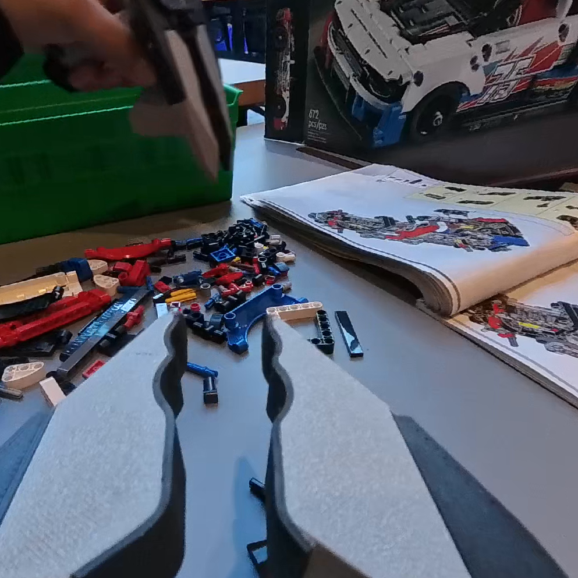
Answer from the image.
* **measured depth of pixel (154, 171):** 462 mm.
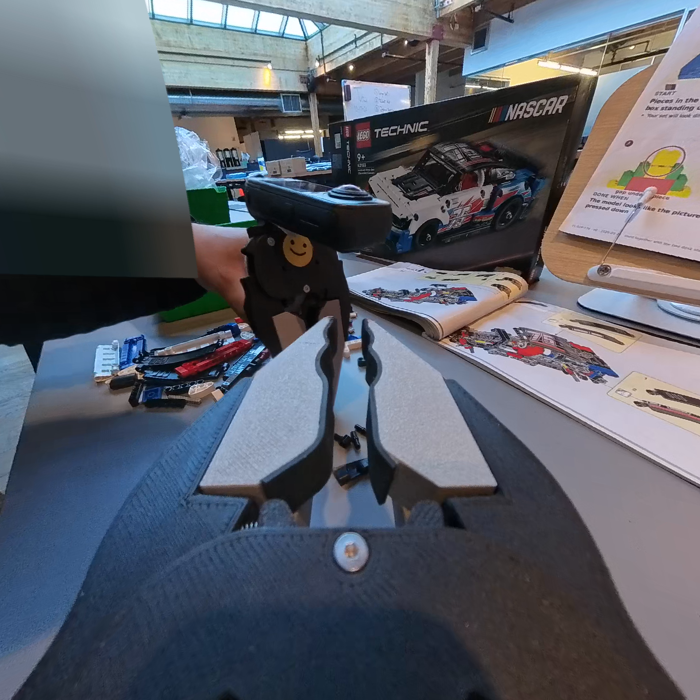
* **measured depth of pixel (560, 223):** 365 mm.
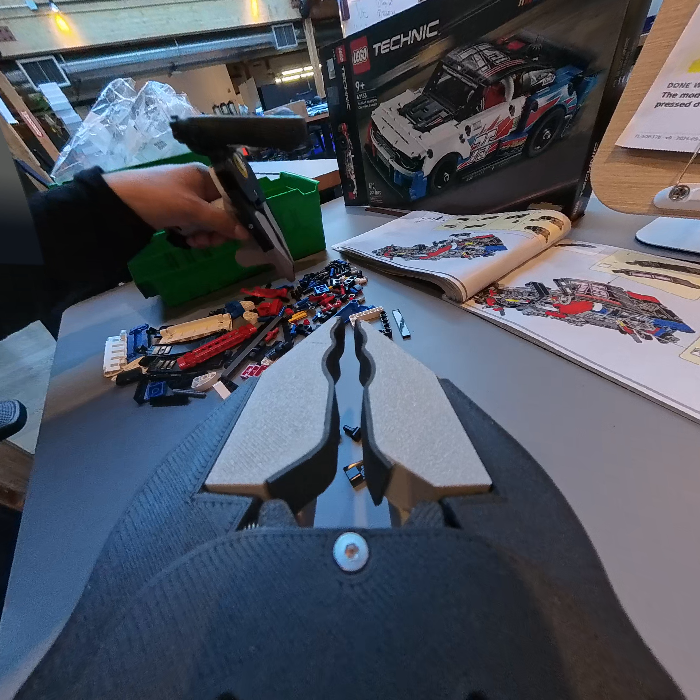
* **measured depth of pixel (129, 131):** 538 mm.
